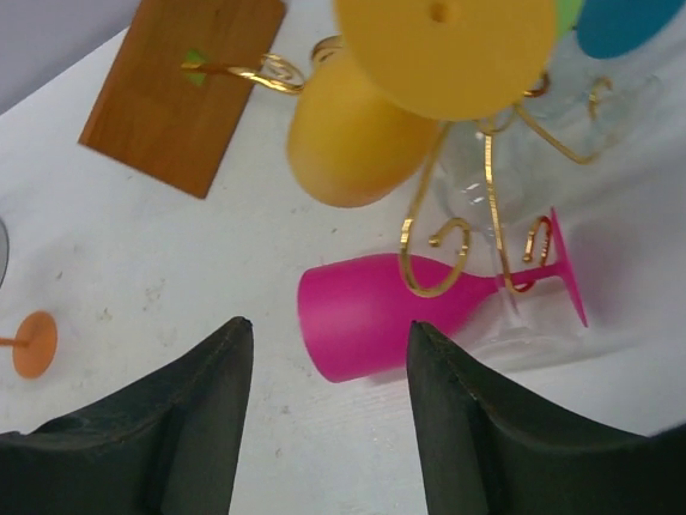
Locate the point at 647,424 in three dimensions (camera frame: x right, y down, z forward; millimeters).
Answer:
(182, 100, 308)

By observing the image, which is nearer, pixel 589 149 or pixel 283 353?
pixel 589 149

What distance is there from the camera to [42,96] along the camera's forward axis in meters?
0.676

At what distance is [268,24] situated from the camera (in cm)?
50.4

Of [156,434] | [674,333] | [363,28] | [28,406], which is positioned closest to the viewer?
[156,434]

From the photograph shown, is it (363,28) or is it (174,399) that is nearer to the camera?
(174,399)

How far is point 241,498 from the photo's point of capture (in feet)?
1.368

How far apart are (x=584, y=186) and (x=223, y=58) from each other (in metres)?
0.333

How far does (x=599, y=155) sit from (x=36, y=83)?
69.7 cm

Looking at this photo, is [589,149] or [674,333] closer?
[674,333]

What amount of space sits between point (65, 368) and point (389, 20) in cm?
52.6

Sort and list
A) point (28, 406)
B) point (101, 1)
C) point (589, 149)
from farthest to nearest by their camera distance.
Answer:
point (101, 1) → point (28, 406) → point (589, 149)

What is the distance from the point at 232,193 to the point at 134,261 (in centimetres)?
13.3

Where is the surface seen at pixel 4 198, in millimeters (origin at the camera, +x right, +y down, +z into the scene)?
(-438, -77, 663)

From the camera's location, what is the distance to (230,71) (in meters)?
0.448

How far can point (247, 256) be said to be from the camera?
46.9 cm

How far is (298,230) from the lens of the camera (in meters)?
0.450

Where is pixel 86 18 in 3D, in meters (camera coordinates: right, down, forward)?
(-0.309, -0.288, 0.619)

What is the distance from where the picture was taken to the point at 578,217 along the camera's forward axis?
1.154 ft

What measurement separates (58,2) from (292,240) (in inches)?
16.66

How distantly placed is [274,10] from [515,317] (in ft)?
1.244

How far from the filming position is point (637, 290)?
0.327m

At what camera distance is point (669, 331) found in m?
0.314
